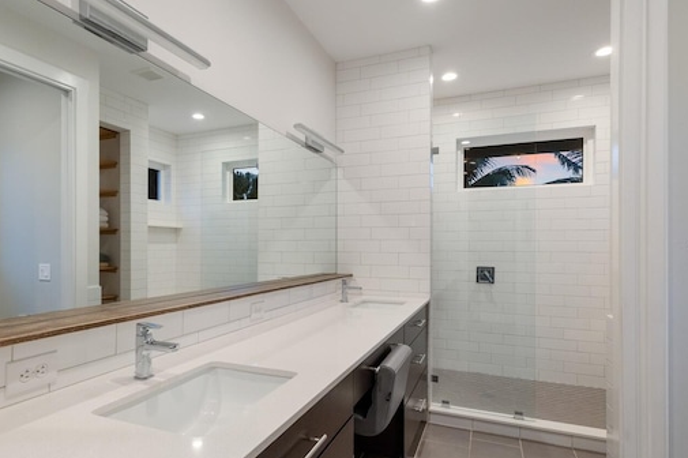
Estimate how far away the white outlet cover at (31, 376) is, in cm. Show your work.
Edge pixels: (5, 381), (57, 367)
Actual size ≈ 12.6 cm
Apparent size = √((57 - 5)² + (381 - 367)²) = 54 px
Focal length ≈ 390 px
Distance from the camera = focal length · actual size / apparent size = 390 · 12.6 / 54 = 91.0 cm
